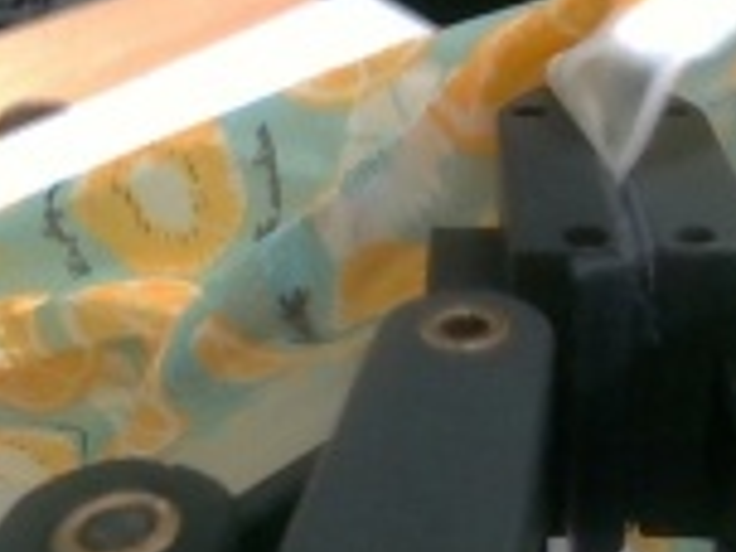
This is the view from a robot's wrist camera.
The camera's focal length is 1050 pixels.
- the surface at (607, 297) / the surface at (113, 496) distance: 1.7 in
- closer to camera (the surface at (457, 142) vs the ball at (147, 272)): ball not visible
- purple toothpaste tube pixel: not found
- estimated 3D distance, the cloth at (631, 138) to the surface at (423, 476): 2.1 in
- the surface at (133, 535) to the surface at (607, 418) dist: 1.7 in
